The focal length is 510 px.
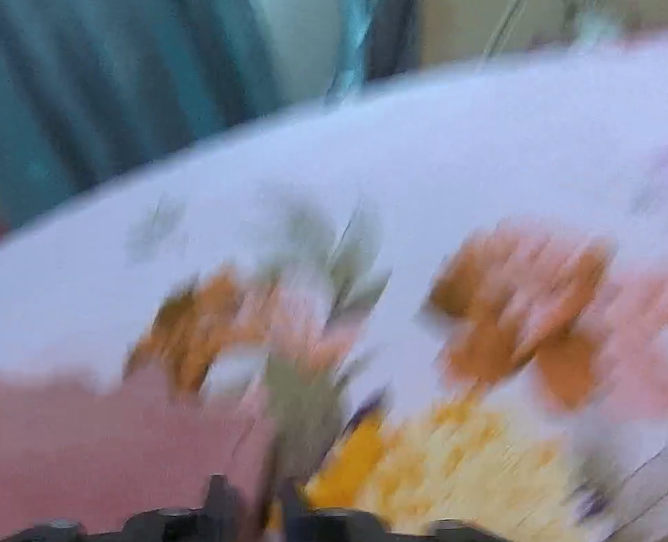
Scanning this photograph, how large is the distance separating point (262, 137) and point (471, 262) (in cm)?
22.7

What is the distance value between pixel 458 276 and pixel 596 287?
69 mm

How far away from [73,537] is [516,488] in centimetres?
14.4

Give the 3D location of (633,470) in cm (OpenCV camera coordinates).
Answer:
(11.0, 6.4, 15.1)

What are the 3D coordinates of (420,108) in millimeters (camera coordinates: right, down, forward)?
(72, -131, 395)

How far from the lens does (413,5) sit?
41.71 inches

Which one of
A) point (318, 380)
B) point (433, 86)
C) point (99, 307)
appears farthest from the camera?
point (433, 86)

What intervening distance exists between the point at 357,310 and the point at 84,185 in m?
1.219

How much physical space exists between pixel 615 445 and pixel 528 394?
0.041 metres

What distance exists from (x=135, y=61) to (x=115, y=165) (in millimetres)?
289

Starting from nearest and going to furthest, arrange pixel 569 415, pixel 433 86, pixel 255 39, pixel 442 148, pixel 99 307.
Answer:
pixel 569 415
pixel 99 307
pixel 442 148
pixel 433 86
pixel 255 39

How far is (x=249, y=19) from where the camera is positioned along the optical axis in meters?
1.030

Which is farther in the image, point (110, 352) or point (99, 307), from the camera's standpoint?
point (99, 307)

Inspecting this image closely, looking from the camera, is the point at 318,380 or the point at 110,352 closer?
the point at 318,380

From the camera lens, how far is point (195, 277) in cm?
29.4

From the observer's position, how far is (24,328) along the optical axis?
0.988ft

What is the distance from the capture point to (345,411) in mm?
202

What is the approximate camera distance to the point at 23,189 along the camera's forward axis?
3.946 feet

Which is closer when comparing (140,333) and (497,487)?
(497,487)

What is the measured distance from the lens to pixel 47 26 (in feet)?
3.243

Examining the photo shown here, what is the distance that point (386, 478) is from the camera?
0.174m

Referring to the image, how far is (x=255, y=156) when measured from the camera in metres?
0.387

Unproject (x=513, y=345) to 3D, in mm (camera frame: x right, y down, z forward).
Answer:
(76, 29, 207)
